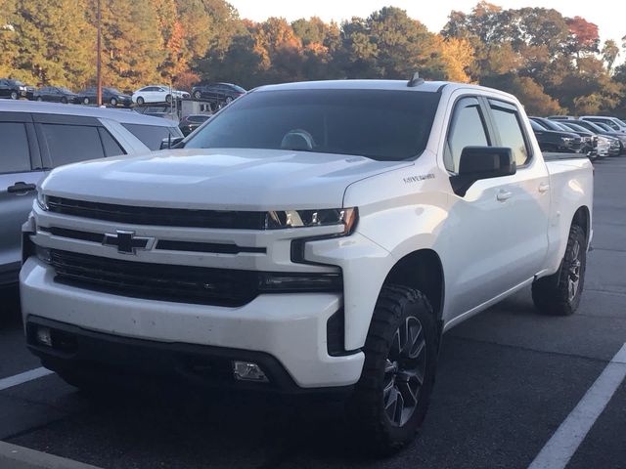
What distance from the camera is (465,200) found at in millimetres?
4676

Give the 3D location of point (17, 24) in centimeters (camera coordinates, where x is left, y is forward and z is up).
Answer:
(2465, 6744, 1748)

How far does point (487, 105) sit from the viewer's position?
5.68 metres

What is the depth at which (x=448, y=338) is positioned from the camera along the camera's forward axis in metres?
6.27

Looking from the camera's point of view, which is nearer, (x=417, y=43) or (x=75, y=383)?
(x=75, y=383)

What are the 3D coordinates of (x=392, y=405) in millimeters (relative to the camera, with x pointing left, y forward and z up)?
(-389, 3953, -833)

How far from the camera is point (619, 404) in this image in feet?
15.8

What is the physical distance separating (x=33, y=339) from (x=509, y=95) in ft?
13.3

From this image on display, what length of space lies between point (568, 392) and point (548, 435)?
2.67 ft

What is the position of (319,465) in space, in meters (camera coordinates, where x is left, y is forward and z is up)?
(-0.03, 3.87, -1.10)

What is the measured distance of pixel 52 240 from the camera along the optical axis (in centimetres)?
393

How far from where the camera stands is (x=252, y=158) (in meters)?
4.23

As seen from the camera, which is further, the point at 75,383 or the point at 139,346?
the point at 75,383

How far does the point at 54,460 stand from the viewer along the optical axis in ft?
11.6

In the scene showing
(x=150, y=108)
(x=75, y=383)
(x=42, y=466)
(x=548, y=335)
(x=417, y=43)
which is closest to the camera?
(x=42, y=466)

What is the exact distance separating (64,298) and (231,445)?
3.66 feet

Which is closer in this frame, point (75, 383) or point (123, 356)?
point (123, 356)

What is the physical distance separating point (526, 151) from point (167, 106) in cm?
5392

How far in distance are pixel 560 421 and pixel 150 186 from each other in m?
2.61

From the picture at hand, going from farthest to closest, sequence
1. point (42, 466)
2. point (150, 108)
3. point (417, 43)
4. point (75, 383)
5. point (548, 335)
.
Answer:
point (417, 43) → point (150, 108) → point (548, 335) → point (75, 383) → point (42, 466)

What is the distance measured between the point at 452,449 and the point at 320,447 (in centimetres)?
67

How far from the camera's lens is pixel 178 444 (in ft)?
13.4

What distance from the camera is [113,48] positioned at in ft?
259
